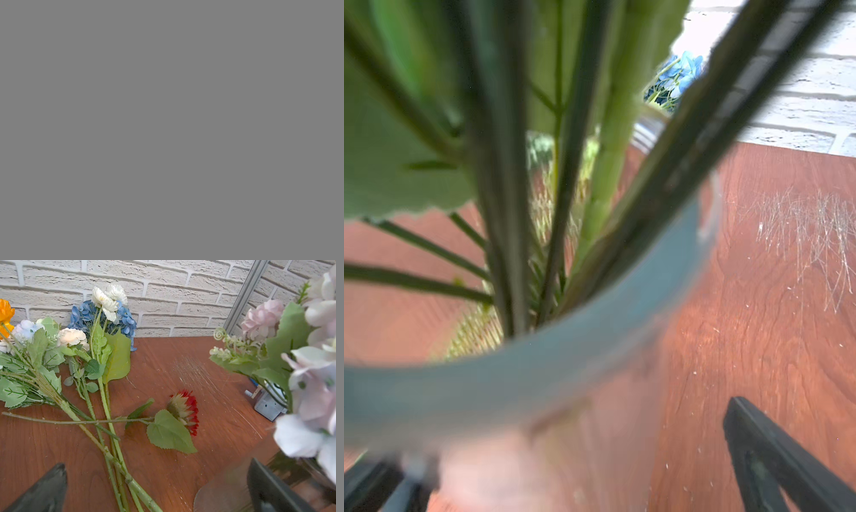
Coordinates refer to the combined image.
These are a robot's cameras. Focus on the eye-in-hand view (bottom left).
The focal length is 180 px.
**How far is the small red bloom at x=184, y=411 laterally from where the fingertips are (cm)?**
4.7 cm right.

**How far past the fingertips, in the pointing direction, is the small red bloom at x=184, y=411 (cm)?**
~20.6 cm.

